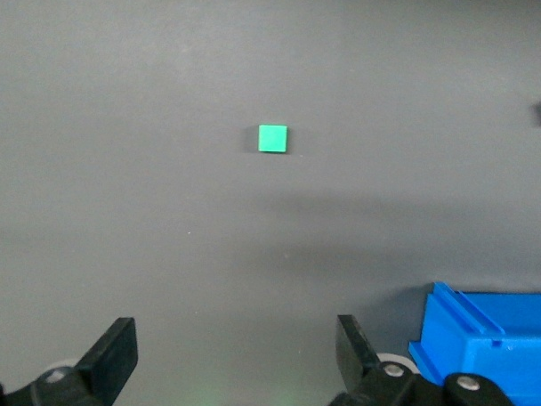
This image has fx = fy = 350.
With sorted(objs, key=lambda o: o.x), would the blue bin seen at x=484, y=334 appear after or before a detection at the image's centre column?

after

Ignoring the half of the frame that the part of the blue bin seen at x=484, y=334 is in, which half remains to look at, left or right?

left

